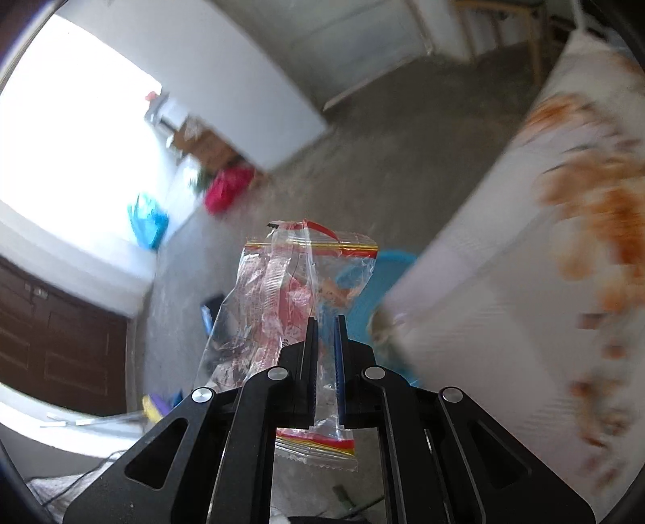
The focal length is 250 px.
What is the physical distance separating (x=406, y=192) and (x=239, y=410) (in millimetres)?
757

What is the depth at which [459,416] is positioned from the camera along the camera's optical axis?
5.8 cm

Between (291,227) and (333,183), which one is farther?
(333,183)

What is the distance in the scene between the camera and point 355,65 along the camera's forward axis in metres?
1.063

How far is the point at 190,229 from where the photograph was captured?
145.8cm

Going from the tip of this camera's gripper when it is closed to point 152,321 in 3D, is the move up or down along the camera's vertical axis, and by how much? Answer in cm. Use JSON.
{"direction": "down", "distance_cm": 34.0}

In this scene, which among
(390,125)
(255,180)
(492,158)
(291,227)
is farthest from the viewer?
(255,180)

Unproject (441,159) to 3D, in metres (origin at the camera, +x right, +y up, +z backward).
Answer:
(0.371, 0.355, -0.697)

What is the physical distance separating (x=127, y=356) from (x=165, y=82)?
210.4 cm

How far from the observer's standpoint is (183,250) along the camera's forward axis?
142.0 cm

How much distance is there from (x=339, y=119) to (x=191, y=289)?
1.137m

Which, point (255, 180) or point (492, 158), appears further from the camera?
point (255, 180)

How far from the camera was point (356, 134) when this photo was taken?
36.54 inches

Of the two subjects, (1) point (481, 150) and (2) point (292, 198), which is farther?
(2) point (292, 198)

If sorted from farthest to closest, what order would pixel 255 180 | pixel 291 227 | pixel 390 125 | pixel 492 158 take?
pixel 255 180 → pixel 390 125 → pixel 492 158 → pixel 291 227

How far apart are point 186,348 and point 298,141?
1210 mm

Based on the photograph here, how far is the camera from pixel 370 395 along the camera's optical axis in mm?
76

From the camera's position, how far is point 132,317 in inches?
68.07

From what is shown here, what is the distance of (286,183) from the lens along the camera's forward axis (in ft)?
3.306

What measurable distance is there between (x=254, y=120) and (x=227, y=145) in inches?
17.16

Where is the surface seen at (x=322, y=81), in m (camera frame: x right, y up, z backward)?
(-0.023, 1.043, -1.112)

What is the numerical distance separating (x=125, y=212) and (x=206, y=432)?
2.629m

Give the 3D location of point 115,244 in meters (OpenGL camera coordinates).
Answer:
(-1.789, 0.206, -1.556)

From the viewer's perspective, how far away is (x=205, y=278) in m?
1.112

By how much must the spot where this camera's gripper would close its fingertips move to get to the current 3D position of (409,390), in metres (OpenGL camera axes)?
(0.026, -0.003, 0.058)

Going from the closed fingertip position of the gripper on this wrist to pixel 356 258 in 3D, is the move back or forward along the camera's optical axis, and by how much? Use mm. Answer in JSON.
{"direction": "forward", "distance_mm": 26}

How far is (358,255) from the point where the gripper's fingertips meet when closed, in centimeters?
5.5
